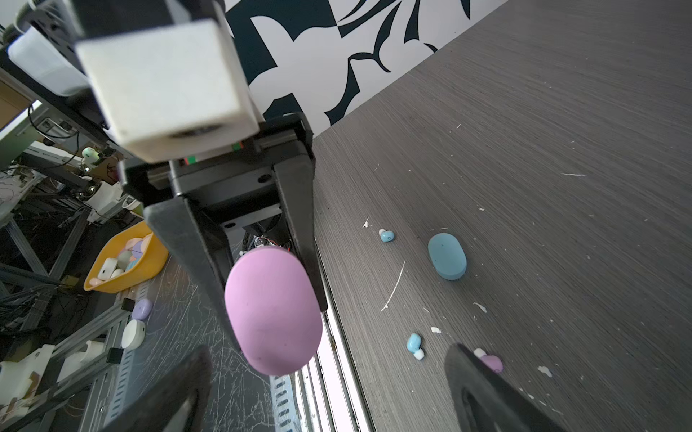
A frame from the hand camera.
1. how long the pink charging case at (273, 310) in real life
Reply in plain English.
Measured along its longest side, the pink charging case at (273, 310) is about 5.8 cm.
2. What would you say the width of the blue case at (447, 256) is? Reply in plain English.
Width-wise, the blue case at (447, 256) comes in at 4.2 cm.
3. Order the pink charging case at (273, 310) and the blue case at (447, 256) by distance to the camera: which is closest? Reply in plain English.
Comparing how far the pink charging case at (273, 310) and the blue case at (447, 256) are from the camera, the nearer is the pink charging case.
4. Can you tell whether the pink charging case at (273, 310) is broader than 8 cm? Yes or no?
No.
